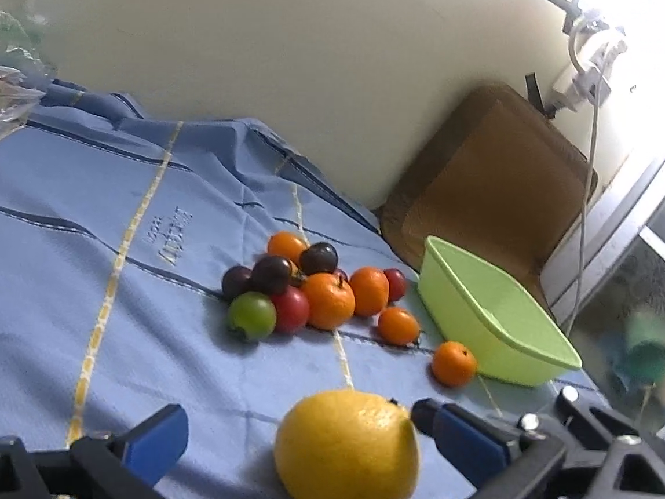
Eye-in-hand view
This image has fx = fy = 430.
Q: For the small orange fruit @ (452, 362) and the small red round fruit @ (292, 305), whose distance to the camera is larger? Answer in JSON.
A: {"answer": "small orange fruit"}
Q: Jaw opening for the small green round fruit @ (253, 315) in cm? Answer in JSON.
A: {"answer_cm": 2.8}
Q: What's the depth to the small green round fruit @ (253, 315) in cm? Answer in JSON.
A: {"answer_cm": 24.2}
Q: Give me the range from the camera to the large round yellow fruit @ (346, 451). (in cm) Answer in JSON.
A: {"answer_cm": 14.9}
